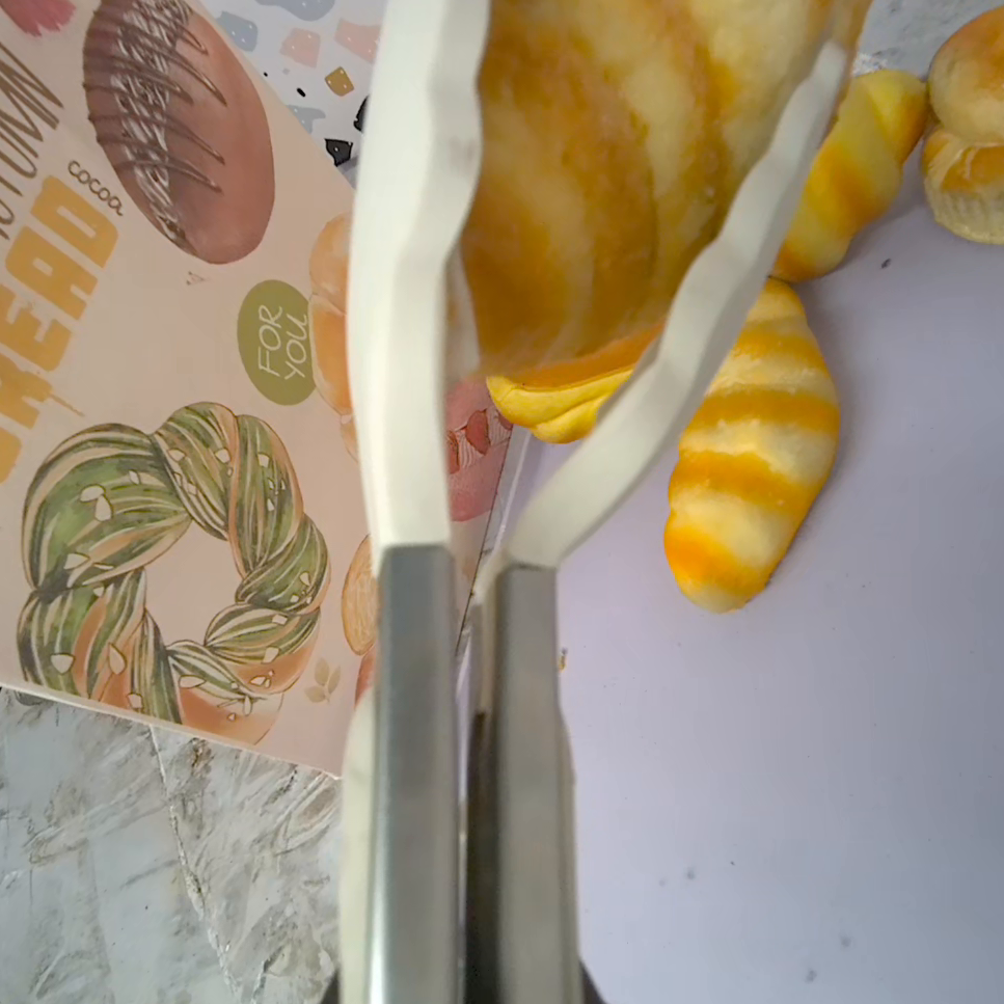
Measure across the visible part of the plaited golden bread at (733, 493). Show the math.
True size ≈ 9.9 cm
Opposite edges: (682, 588), (816, 345)
Size in the image = sqrt((816 - 682)^2 + (588 - 345)^2) = 277 px
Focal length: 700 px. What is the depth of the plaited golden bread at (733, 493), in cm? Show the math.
Distance from the camera = focal length * true size / size in the image = 700 * 9.9 / 277 = 25.0 cm
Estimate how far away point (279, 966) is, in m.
0.351
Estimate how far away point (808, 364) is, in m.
0.261
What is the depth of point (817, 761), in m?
0.240
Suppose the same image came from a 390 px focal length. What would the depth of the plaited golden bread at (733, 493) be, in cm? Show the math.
Distance from the camera = focal length * true size / size in the image = 390 * 9.9 / 277 = 13.9 cm
